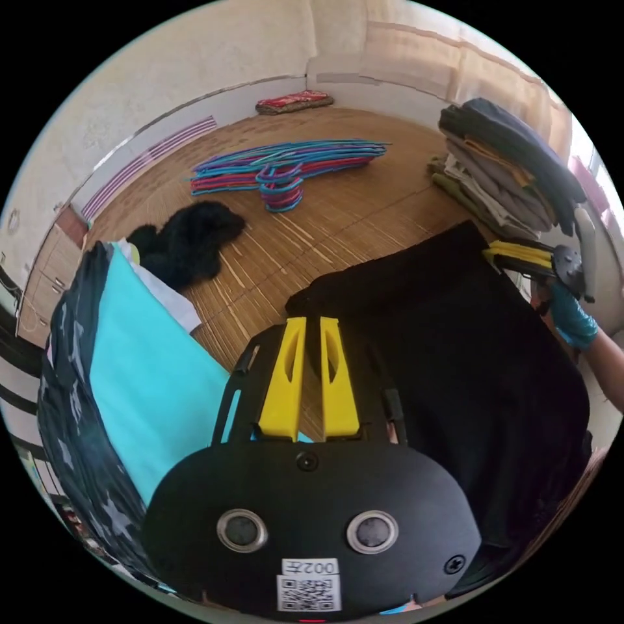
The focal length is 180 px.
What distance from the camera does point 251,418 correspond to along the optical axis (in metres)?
0.063

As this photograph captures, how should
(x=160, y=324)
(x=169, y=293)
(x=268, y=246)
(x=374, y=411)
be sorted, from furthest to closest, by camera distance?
(x=268, y=246) > (x=169, y=293) > (x=160, y=324) > (x=374, y=411)

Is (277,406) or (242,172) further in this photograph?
(242,172)

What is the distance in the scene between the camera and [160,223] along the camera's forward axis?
1.114 feet

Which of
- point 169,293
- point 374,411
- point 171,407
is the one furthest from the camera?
point 169,293

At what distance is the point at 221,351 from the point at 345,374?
0.176 meters

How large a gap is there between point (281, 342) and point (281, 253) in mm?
192

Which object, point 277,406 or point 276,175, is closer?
point 277,406

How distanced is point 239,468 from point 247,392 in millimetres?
34

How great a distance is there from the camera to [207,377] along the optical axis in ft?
0.531

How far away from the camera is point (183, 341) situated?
168 mm

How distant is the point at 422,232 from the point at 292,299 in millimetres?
250

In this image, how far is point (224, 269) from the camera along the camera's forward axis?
0.252 metres

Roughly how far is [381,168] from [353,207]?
0.229m

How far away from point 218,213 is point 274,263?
124 mm

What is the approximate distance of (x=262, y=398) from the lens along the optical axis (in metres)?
0.070

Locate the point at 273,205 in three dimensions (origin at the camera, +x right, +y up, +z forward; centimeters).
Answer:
(-7.1, 19.6, 28.1)

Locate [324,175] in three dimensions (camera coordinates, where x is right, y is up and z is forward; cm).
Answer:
(2.4, 33.4, 35.5)

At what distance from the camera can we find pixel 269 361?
88 millimetres

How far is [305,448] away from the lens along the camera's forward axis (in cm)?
4.9

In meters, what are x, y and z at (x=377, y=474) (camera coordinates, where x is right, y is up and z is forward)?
(0.019, -0.047, 0.041)

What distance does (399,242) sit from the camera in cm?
25.6

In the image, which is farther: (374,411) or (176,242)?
(176,242)
